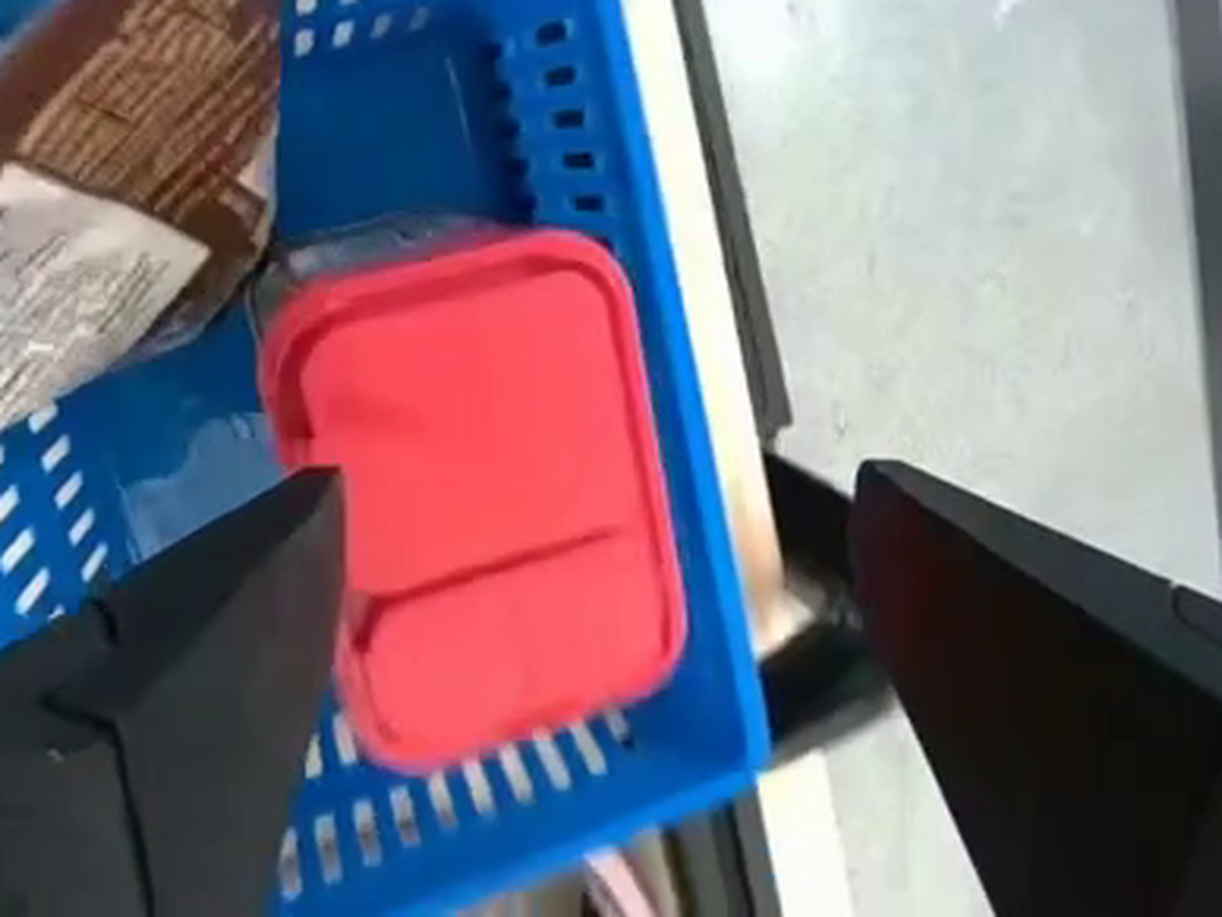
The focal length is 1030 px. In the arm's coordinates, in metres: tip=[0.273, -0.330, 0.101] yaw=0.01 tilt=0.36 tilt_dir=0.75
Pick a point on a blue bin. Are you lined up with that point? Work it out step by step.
Blue bin: pixel (458, 86)
Where the gripper would land: (565, 468)
Offset right in the picture ≈ 0.002 m
Offset up in the picture ≈ 0.056 m
Picture right, in the arm's axes = (cos(yaw), sin(yaw)) = (cos(0.01), sin(0.01)) = (1.000, 0.010)
Picture up, in the arm's axes = (-sin(yaw), cos(yaw)) = (-0.010, 1.000)
Move = offset right · picture right + offset up · picture up = 0.002 · (1.000, 0.010) + 0.056 · (-0.010, 1.000) = (0.001, 0.056) m
New position = tip + move = (0.273, -0.330) + (0.001, 0.056) = (0.274, -0.274) m
Distance to move = √(0.001² + 0.056²) = 0.056 m
Lined up (within 0.02 m)? 0.056 ≥ 0.02, so no
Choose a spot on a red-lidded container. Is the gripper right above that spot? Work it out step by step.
Red-lidded container: pixel (451, 354)
Where the gripper would land: (565, 468)
Offset right in the picture ≈ -0.015 m
Offset up in the picture ≈ 0.014 m
Picture right, in the arm's axes = (cos(yaw), sin(yaw)) = (cos(0.01), sin(0.01)) = (1.000, 0.010)
Picture up, in the arm's axes = (-sin(yaw), cos(yaw)) = (-0.010, 1.000)
Move = offset right · picture right + offset up · picture up = -0.015 · (1.000, 0.010) + 0.014 · (-0.010, 1.000) = (-0.015, 0.014) m
New position = tip + move = (0.273, -0.330) + (-0.015, 0.014) = (0.258, -0.316) m
Distance to move = √((-0.015)² + 0.014²) = 0.021 m
Lined up (within 0.02 m)? 0.021 ≥ 0.02, so no
